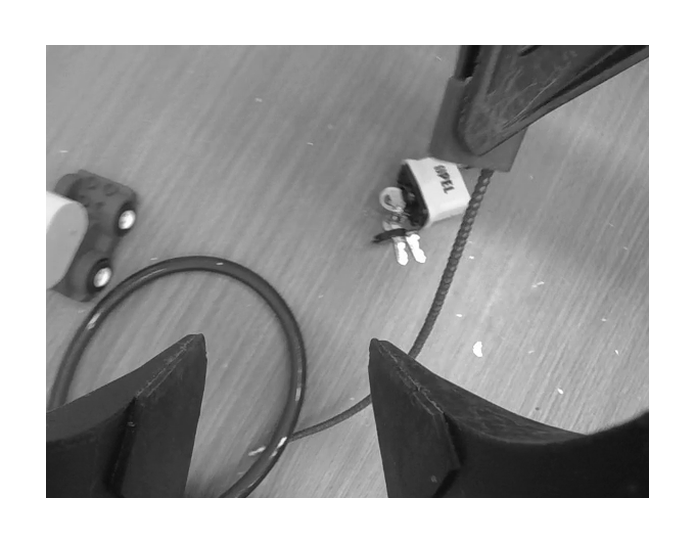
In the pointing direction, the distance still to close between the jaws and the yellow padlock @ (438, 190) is 17.1 centimetres.
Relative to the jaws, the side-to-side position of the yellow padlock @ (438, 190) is 10.6 centimetres to the right.
